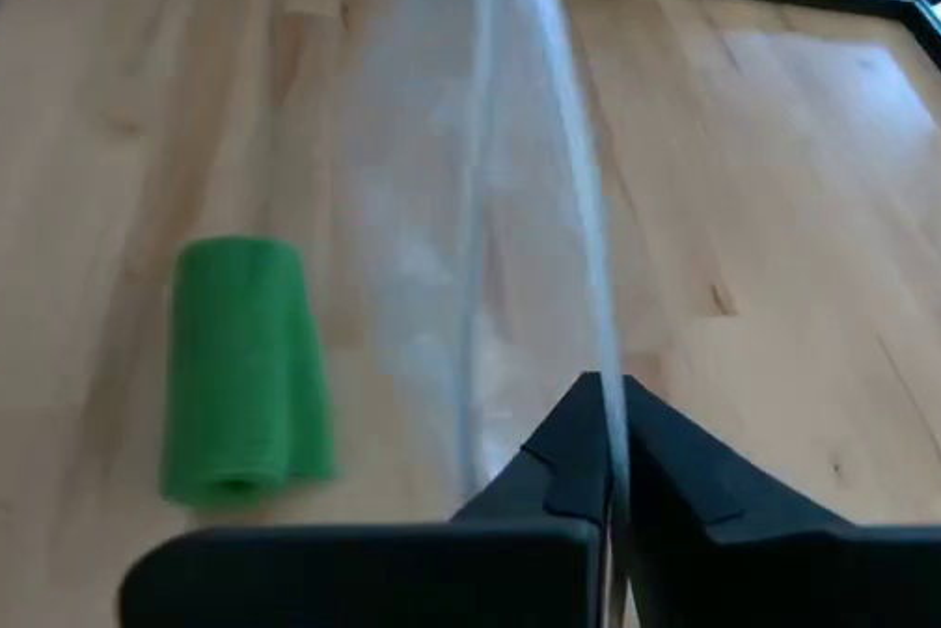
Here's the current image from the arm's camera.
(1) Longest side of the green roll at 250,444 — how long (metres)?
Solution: 0.107 metres
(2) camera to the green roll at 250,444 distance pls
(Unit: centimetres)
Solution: 20.9 centimetres
